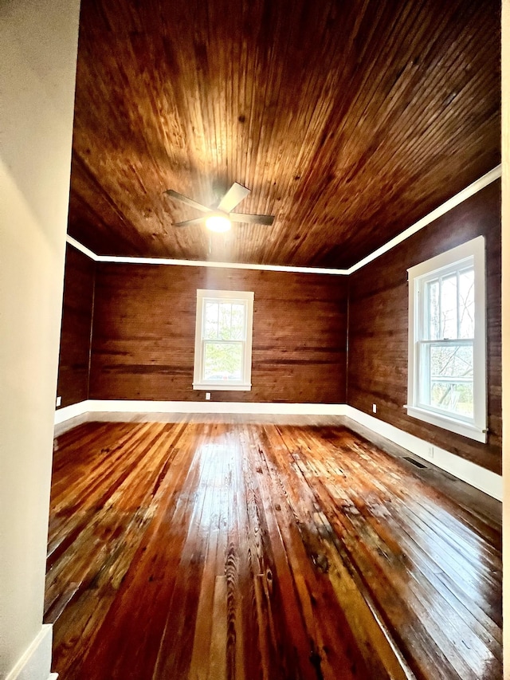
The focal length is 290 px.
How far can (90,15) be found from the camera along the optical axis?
1.45m

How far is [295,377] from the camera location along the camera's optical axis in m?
5.66

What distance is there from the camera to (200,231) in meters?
4.14

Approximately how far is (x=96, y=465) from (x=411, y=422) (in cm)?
363

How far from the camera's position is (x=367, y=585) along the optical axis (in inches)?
58.0

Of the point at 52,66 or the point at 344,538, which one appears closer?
the point at 52,66

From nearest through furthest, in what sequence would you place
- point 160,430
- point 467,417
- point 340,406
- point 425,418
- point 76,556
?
point 76,556 < point 467,417 < point 425,418 < point 160,430 < point 340,406

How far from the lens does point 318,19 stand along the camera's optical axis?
4.72 feet

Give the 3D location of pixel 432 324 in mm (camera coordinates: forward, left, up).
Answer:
(3443, -2109, 180)

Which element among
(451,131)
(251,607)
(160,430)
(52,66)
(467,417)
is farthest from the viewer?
(160,430)

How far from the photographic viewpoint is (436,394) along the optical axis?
11.0 ft

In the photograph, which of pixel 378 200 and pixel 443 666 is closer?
pixel 443 666

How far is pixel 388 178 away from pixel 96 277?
499 cm

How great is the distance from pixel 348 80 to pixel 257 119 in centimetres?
63

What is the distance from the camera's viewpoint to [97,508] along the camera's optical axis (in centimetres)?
212

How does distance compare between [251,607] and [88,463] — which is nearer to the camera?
[251,607]

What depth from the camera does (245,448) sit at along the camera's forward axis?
360 cm

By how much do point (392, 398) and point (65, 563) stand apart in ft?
12.8

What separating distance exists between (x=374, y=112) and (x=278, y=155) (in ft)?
2.59

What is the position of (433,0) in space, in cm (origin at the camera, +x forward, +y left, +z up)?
(137, -84, 160)

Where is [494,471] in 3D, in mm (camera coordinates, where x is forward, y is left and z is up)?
(2477, -2049, -1125)

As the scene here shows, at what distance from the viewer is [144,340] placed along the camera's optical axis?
5.46 m

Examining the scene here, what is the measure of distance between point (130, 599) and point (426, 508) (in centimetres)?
214
